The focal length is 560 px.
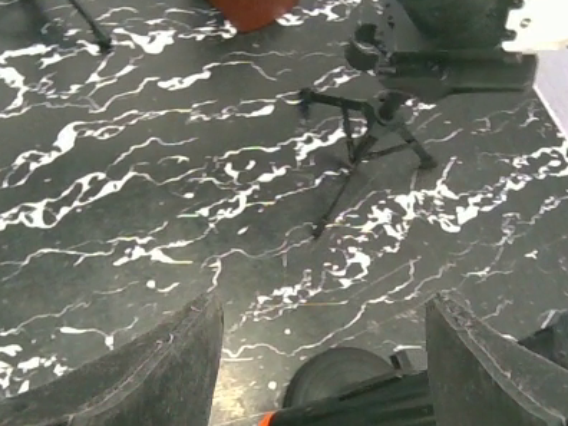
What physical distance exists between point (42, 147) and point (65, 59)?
97mm

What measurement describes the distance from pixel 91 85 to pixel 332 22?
275mm

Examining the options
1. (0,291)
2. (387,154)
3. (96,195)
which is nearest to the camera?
(0,291)

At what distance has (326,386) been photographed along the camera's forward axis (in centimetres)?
47.8

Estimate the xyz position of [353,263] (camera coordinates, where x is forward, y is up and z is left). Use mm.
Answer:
(542, -49, -68)

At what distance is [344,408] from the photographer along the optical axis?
31.2 centimetres

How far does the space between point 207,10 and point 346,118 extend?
19.6cm

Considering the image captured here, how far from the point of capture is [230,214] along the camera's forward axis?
1.759 ft

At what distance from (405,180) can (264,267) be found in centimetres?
18.2

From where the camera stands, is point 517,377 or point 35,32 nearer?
point 517,377

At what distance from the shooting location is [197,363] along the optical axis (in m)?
0.12

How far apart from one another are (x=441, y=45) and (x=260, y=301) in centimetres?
27.9

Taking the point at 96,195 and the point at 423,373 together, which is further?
the point at 96,195

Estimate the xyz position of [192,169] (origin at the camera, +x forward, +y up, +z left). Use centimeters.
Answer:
(54.6, 4.1, 8.6)

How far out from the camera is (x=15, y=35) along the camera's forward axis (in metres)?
0.56

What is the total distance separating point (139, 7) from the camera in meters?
0.60

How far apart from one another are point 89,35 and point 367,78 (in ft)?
0.96

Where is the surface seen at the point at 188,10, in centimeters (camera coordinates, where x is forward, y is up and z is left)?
(61.5, 21.6, 10.1)

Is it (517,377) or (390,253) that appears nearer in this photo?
(517,377)

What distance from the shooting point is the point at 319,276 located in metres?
0.53

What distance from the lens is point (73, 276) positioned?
48.8 centimetres

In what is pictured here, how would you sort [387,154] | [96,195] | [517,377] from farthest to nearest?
1. [387,154]
2. [96,195]
3. [517,377]

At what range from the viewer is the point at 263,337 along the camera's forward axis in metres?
0.50
